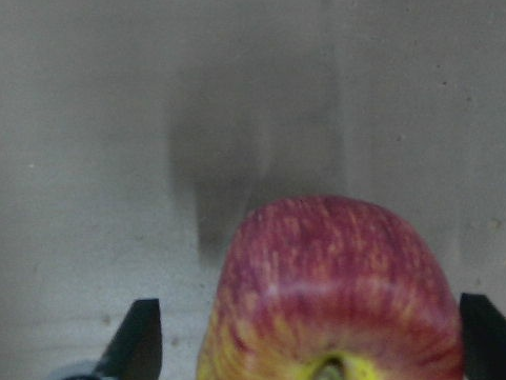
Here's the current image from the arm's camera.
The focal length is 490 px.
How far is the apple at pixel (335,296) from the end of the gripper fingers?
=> Approx. 6.0 centimetres.
